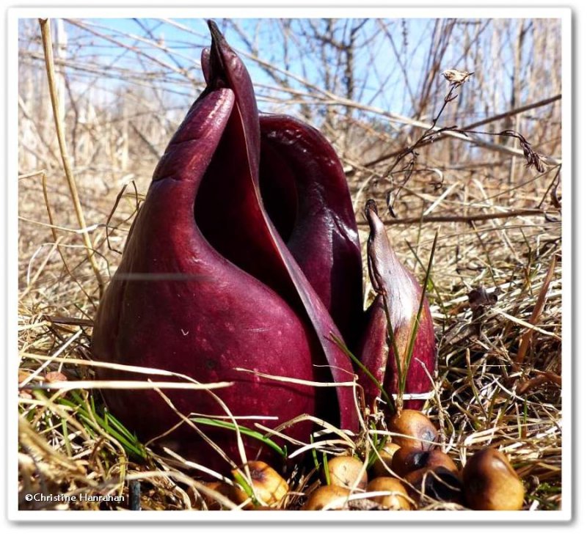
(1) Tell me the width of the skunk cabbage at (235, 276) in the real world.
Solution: About 69 millimeters
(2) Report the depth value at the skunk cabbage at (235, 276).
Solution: About 274 millimeters
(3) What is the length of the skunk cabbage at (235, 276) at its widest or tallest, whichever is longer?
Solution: About 125 millimeters
